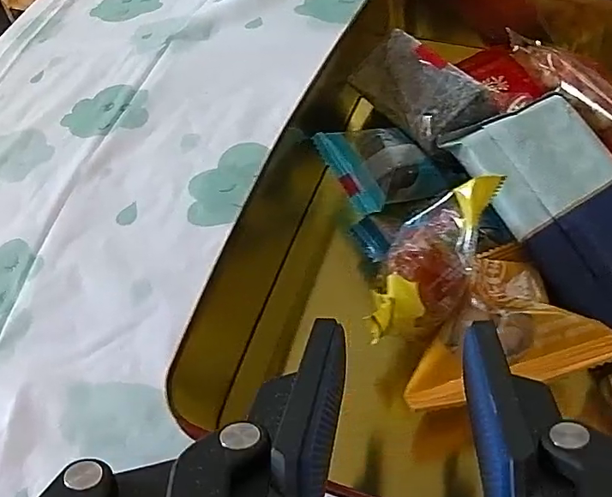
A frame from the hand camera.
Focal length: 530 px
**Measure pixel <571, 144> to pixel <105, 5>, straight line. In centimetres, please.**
36.6 centimetres.

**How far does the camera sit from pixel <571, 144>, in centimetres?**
18.5 centimetres.

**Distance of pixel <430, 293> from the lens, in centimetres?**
14.5 centimetres.

